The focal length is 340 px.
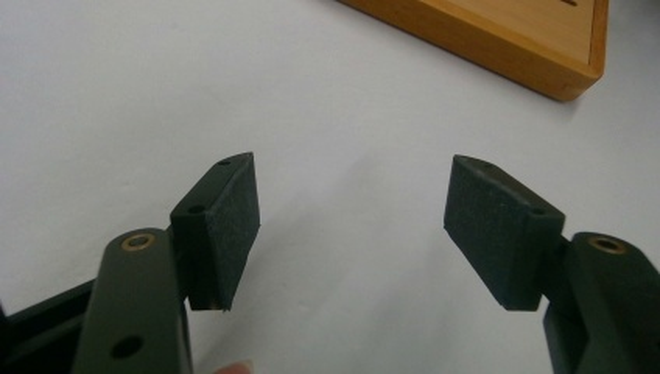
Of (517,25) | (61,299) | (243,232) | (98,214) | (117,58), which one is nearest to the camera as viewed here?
(61,299)

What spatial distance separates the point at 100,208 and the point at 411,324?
4.63 inches

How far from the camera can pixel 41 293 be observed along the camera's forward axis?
103 millimetres

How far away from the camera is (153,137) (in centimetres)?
13.5

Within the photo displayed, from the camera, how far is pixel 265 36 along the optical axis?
0.172 meters

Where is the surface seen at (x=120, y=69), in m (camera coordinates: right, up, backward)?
(-0.092, 0.052, -0.148)

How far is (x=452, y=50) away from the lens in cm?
18.6

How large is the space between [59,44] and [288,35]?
0.340 ft

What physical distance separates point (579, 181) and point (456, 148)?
0.063 m

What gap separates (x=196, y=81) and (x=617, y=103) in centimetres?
22.8

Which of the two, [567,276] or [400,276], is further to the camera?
[400,276]

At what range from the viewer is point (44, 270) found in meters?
0.106

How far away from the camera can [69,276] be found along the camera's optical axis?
10.6cm

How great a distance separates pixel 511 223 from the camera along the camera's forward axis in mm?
77

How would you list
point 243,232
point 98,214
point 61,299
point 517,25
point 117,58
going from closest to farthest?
point 61,299 → point 243,232 → point 98,214 → point 117,58 → point 517,25

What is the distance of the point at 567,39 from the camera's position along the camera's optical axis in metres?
0.177

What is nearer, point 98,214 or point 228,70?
point 98,214

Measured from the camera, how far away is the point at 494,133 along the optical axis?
166mm

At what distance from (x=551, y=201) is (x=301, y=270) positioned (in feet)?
0.390

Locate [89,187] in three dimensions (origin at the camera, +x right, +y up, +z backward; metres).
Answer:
(-0.086, -0.001, -0.121)

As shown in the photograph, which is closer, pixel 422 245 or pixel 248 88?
pixel 422 245

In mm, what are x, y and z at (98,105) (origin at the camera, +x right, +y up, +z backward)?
(-95, 33, -138)

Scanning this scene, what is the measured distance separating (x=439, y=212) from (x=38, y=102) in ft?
0.555
